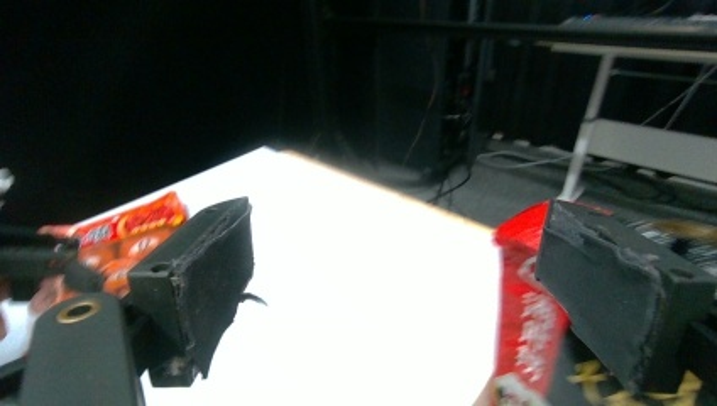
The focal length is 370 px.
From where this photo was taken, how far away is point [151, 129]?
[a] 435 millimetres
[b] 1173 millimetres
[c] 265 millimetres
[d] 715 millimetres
[b] 1173 millimetres
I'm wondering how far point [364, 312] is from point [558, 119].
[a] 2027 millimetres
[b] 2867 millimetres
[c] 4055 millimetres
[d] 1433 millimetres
[a] 2027 millimetres
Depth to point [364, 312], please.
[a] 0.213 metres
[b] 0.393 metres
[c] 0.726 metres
[b] 0.393 metres
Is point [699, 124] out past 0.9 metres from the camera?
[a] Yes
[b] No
[a] Yes
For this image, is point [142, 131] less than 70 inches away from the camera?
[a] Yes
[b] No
[a] Yes
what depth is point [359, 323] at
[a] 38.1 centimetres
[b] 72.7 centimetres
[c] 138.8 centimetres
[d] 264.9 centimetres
[a] 38.1 centimetres
